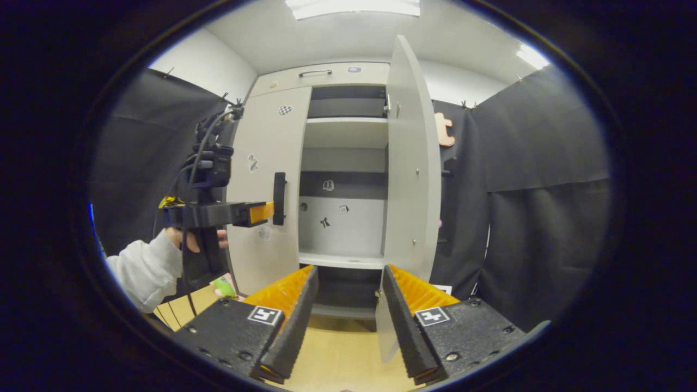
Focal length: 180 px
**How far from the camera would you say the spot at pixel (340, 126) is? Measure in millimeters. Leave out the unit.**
458

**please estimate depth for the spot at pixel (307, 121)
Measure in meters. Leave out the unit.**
0.433

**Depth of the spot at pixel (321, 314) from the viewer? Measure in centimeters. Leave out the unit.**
46.0

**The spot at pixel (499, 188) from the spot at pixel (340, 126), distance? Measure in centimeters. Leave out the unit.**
100.4

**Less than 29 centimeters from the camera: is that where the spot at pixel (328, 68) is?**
no

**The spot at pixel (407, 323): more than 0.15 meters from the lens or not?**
no

